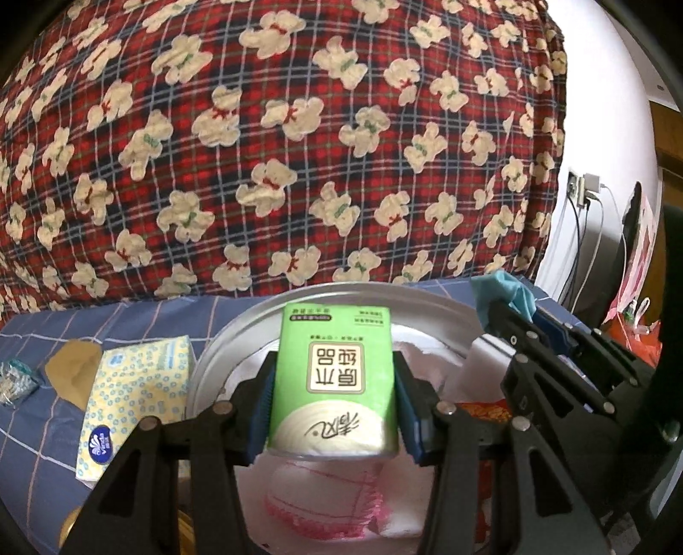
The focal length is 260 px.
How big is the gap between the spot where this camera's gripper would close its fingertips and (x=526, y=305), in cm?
12.8

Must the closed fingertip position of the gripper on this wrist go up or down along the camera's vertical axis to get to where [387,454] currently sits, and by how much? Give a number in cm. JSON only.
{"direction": "down", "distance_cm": 2.5}

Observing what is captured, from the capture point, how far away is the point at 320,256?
378 mm

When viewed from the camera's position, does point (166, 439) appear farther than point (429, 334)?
No

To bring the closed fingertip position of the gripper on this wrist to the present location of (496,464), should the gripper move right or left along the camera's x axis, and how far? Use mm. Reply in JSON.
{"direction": "right", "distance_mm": 55}

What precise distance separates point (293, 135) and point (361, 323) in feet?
0.87

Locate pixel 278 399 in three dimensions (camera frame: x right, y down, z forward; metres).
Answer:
(-0.021, 0.040, 0.091)

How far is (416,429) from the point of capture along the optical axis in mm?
71

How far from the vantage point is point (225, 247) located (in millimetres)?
322

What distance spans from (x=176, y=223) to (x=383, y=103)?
0.31 meters

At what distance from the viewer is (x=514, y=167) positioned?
1.244ft

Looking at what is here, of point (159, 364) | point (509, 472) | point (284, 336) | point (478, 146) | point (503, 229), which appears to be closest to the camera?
point (509, 472)

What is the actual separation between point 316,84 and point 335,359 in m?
0.31

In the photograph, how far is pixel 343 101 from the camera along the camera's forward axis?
265 mm

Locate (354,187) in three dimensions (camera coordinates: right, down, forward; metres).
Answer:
(0.029, -0.144, 0.338)

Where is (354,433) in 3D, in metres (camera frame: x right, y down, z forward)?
(0.007, 0.050, 0.083)

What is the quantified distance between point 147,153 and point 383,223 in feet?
1.12

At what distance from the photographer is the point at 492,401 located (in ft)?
0.58

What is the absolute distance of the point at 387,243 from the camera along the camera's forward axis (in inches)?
15.60

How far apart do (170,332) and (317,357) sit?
26.0cm

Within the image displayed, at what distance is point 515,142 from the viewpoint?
0.35 metres

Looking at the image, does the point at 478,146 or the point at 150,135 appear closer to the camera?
the point at 150,135

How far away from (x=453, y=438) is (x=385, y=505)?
0.09m

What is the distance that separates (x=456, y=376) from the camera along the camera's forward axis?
9.01 inches

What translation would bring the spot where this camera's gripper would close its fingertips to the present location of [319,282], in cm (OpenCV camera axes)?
(-2.2, -5.0, 27.1)

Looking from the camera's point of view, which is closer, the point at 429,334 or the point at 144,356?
the point at 144,356

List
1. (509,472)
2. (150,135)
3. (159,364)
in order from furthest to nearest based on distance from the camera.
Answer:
(150,135), (159,364), (509,472)
